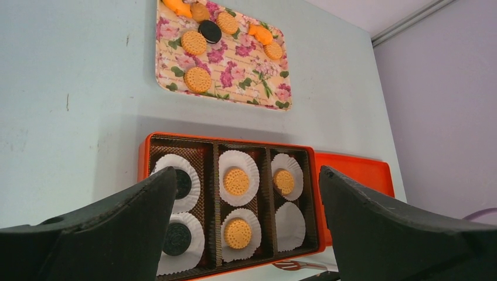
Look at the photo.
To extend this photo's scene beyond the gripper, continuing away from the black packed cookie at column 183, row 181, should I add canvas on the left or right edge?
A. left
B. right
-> B
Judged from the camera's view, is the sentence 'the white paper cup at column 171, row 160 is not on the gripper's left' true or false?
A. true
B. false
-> B
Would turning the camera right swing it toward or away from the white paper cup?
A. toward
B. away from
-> B
